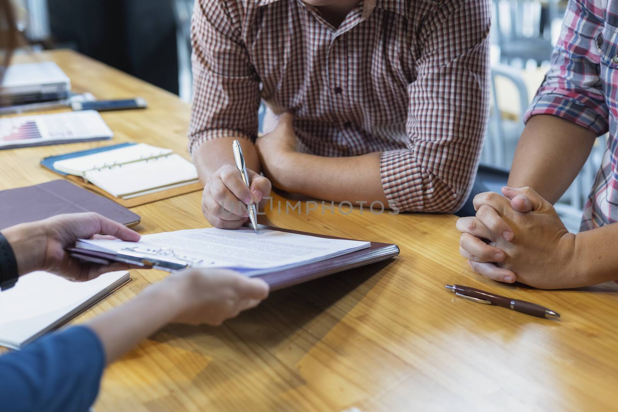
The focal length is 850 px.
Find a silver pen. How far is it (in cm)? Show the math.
Location: (246, 180)
Endpoints: (235, 140), (256, 231)
Apparent size = √((256 - 235)² + (231 - 140)²) = 93 px
Physical size ≈ 12.3 cm
Distance = focal length · physical size / apparent size = 850 · 12.3 / 93 = 112.4 cm
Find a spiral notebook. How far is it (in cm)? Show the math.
Location: (132, 170)
Endpoints: (53, 167), (196, 172)
Apparent size = √((196 - 53)² + (172 - 167)²) = 143 px
Physical size ≈ 22.9 cm
Distance = focal length · physical size / apparent size = 850 · 22.9 / 143 = 136.1 cm
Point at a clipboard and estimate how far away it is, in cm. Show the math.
Location: (269, 278)
Endpoints: (67, 251), (395, 256)
Apparent size = √((395 - 67)² + (256 - 251)²) = 328 px
Physical size ≈ 36.3 cm
Distance = focal length · physical size / apparent size = 850 · 36.3 / 328 = 94.1 cm
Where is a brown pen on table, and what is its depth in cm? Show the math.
Location: (502, 300)
Endpoints: (445, 286), (559, 317)
Apparent size = √((559 - 445)² + (317 - 286)²) = 118 px
Physical size ≈ 13.5 cm
Distance = focal length · physical size / apparent size = 850 · 13.5 / 118 = 97.2 cm
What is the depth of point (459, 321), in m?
0.948
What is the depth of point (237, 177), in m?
1.110
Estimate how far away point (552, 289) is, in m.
1.019
